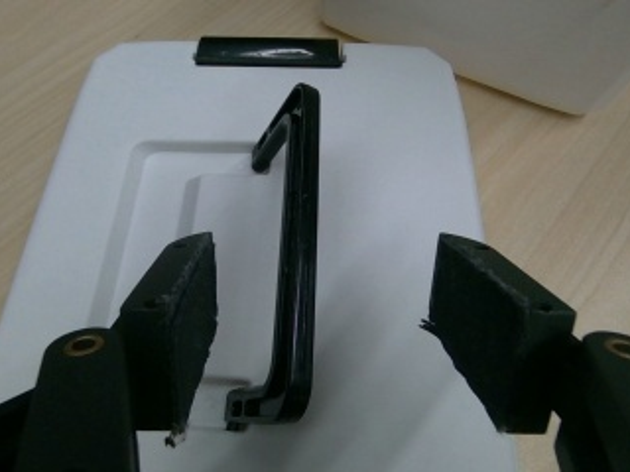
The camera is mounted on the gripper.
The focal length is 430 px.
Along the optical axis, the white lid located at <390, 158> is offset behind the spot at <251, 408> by sixty-one millimetres.
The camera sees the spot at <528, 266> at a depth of one hundred eighty-nine millimetres.
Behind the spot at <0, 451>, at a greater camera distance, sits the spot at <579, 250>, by one hundred thirty-three millimetres.
